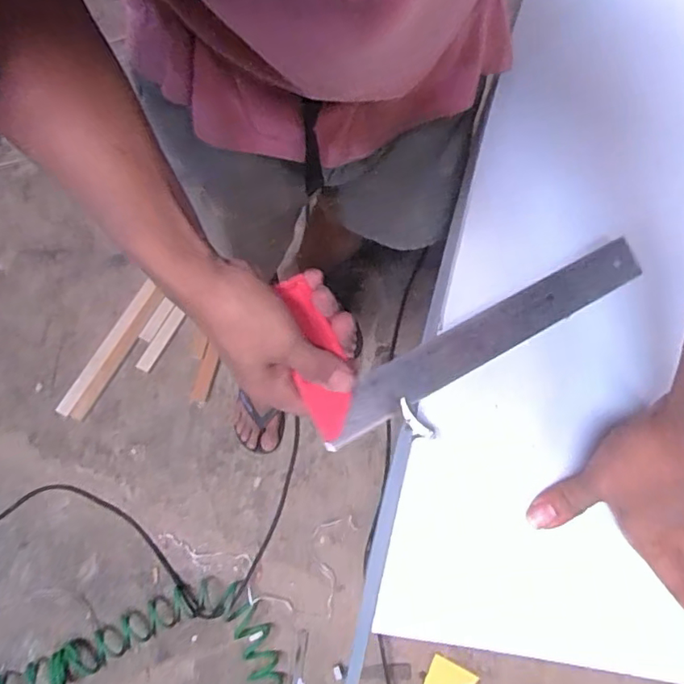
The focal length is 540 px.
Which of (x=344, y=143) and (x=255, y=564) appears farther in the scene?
(x=255, y=564)

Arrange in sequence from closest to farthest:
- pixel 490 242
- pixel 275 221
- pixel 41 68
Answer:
pixel 41 68, pixel 490 242, pixel 275 221

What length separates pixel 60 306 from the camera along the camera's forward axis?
125.3cm

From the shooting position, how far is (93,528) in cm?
115.0

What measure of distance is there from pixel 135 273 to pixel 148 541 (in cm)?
58.0

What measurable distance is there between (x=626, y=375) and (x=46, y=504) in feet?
3.735

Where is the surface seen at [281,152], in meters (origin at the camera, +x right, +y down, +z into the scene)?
(-0.057, -0.179, 0.501)

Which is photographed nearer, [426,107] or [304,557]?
[426,107]

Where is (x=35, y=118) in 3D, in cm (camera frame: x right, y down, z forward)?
(-17.6, -12.8, 30.7)

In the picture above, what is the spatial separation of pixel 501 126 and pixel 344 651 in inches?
38.35

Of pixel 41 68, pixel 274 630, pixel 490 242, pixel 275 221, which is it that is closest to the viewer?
pixel 41 68

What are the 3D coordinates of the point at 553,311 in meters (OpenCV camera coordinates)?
(0.174, -0.026, 0.440)

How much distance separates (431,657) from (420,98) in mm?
1008

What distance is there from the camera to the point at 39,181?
56.77 inches

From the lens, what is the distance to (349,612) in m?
1.079

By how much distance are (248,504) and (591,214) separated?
87.5 centimetres

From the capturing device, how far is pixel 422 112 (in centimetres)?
50.1

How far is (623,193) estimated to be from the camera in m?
0.507

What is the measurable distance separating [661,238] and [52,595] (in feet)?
3.923

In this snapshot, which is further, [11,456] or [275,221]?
[11,456]

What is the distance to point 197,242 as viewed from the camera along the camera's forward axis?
360 mm

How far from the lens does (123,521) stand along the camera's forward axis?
114.9 cm

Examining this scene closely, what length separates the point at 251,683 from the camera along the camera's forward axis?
1.037 metres
